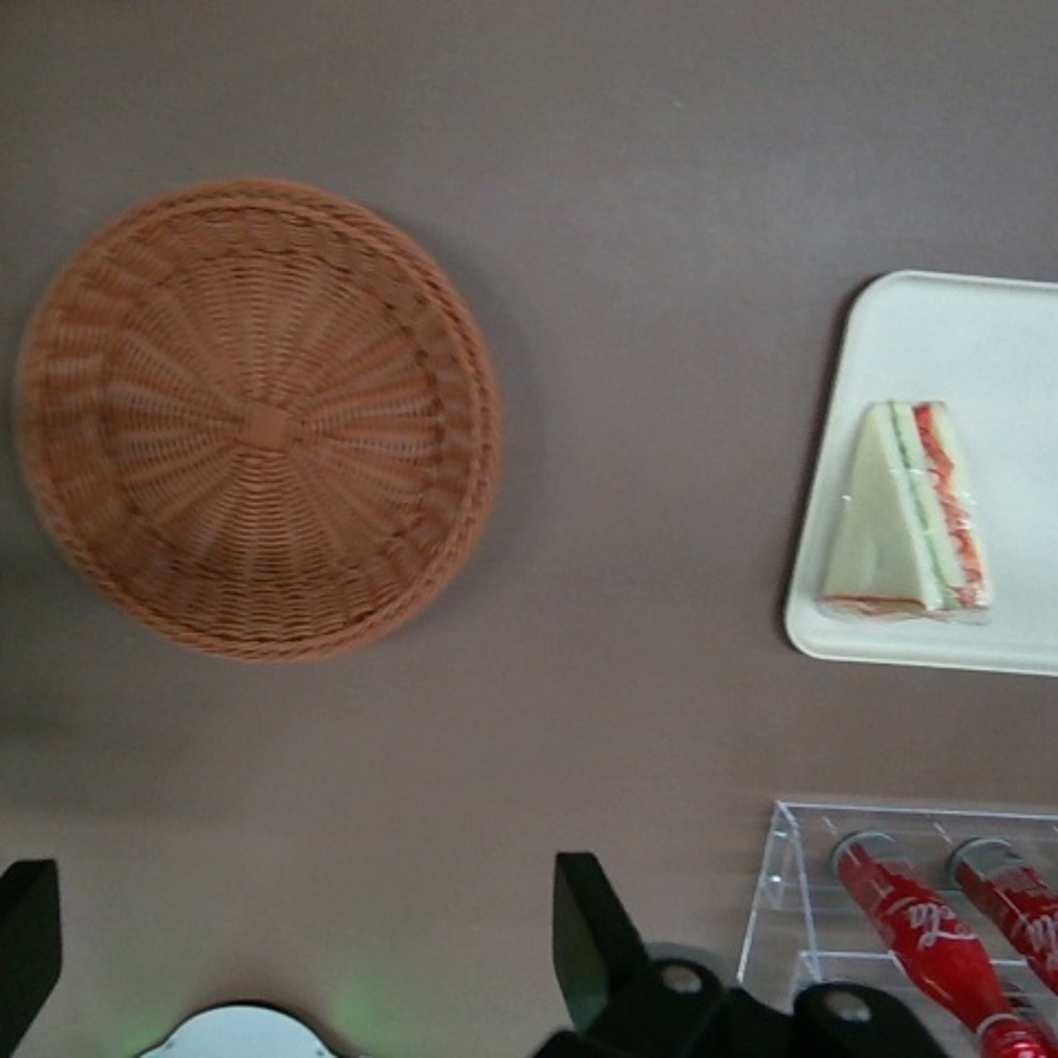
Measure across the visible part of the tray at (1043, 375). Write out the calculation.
Physical size: about 27.3 cm
Edges: (954, 669), (984, 278)
Size in the image = sqrt((984 - 954)^2 + (669 - 278)^2) = 392 px
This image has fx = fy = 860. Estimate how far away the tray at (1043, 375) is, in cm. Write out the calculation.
Depth = focal length * physical size / size in the image = 860 * 27.3 / 392 = 59.9 cm
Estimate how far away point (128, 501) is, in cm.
56.7
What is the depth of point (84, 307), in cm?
50.9
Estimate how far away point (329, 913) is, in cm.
68.5
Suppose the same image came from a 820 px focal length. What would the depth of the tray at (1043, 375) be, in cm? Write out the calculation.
Depth = focal length * physical size / size in the image = 820 * 27.3 / 392 = 57.1 cm
